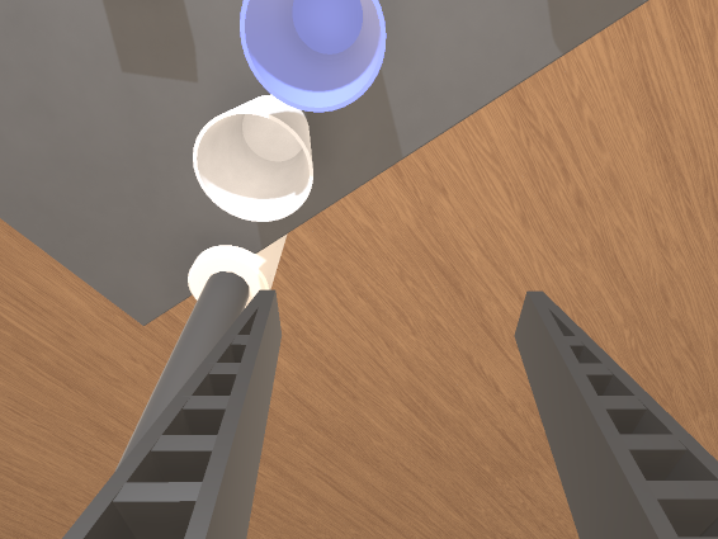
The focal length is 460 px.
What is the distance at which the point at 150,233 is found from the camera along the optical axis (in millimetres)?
499

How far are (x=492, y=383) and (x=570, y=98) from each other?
1.187 metres

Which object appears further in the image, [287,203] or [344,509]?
[344,509]

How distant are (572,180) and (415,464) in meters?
1.608

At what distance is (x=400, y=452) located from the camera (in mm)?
2253

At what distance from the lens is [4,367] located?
6.430ft

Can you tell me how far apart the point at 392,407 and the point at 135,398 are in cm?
114.6

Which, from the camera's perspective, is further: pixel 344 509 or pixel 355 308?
pixel 344 509

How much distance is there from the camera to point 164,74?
0.402m

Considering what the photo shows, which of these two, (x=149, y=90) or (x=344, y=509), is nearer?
(x=149, y=90)

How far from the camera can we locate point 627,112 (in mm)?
1265

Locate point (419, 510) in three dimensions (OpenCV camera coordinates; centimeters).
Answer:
(34.2, 136.0, 257.9)

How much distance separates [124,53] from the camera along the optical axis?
39.3 cm

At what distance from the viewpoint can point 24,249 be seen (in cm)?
160.2

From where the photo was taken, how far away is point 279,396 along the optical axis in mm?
2027

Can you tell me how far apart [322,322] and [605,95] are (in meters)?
1.189

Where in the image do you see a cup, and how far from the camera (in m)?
(312, 33), 0.375 m

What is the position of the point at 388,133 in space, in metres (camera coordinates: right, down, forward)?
(0.028, -0.127, 0.426)
